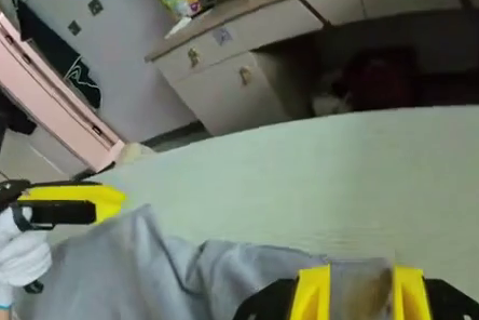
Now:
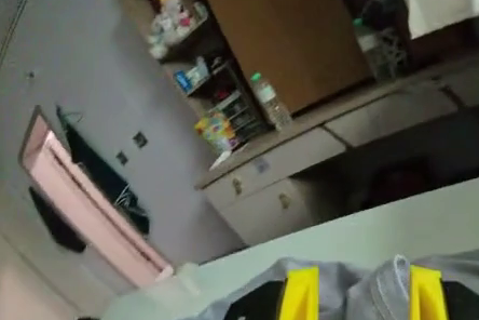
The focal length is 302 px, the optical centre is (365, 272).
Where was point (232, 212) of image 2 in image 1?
[185, 86]
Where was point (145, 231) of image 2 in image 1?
[96, 105]
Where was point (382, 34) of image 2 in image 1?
out of view
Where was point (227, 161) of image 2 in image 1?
[185, 29]
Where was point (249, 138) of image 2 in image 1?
[213, 4]
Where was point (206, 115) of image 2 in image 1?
out of view
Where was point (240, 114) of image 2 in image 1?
out of view
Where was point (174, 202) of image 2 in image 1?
[127, 72]
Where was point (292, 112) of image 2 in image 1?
out of view
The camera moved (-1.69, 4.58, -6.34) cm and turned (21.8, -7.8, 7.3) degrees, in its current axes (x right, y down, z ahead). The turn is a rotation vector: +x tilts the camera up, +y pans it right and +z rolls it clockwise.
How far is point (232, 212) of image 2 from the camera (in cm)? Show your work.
Match in image 1: (185, 86)
Lens distortion: too large to triangulate
Estimated depth ≈ 141.5 cm
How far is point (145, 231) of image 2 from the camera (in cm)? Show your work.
Match in image 1: (96, 105)
Lens distortion: too large to triangulate
Estimated depth ≈ 226.2 cm
